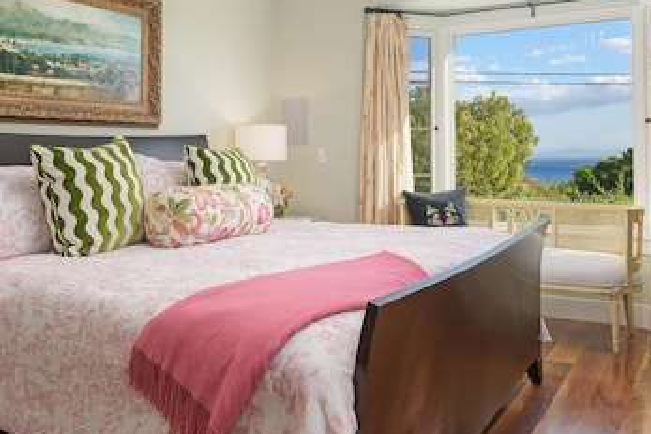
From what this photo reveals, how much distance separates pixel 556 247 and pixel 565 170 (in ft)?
1.98

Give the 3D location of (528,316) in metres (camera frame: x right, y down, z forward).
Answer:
(0.95, 0.46, 3.10)

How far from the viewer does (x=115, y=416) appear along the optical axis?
5.97 feet

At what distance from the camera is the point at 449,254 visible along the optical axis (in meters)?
2.71

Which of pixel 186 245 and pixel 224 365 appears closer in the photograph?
pixel 224 365

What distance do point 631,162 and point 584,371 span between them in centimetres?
169

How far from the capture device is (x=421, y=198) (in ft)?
14.8

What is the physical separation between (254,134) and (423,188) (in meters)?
1.40

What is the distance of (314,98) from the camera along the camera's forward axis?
5.07 meters

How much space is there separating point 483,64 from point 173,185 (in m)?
2.71

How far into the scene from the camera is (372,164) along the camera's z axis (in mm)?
4806

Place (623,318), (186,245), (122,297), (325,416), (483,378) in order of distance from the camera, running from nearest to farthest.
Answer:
1. (325,416)
2. (122,297)
3. (483,378)
4. (186,245)
5. (623,318)

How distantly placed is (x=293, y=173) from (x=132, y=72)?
169 centimetres

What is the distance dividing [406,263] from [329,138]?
9.06ft

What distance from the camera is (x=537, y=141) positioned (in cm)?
492

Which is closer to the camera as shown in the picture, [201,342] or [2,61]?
[201,342]

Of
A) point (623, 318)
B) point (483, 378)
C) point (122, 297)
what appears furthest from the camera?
point (623, 318)

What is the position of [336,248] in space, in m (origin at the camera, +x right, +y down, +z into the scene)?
(0.05, 0.13, 2.88)

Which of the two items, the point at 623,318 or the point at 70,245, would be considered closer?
the point at 70,245

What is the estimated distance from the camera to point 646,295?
4311mm

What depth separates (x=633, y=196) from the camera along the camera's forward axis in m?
4.48

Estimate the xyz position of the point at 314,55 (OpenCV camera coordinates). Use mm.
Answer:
(-89, -1277, 5050)

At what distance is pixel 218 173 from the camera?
361 cm
